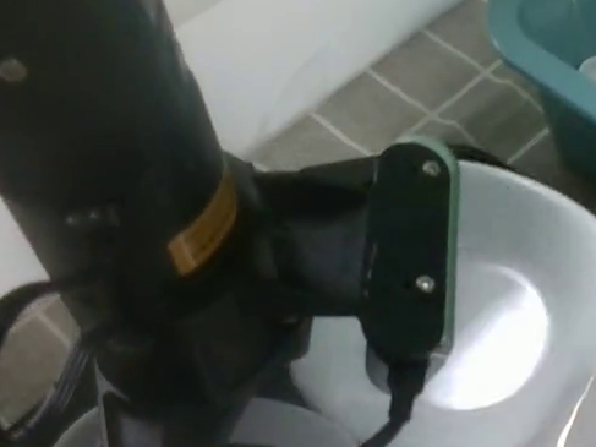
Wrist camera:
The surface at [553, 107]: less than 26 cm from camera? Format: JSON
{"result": false}

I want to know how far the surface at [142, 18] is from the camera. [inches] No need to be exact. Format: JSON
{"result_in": 11}

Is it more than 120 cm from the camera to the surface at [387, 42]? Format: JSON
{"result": false}

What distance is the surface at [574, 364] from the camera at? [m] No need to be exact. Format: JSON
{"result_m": 0.42}

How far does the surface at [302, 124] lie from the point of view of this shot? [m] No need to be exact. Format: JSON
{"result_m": 0.54}

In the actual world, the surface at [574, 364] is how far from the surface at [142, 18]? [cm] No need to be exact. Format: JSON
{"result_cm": 23}

